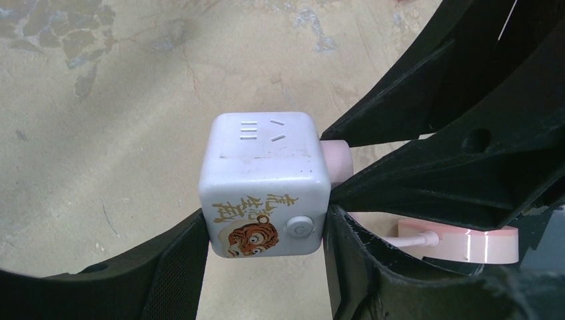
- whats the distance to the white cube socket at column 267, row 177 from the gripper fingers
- 3.6 cm
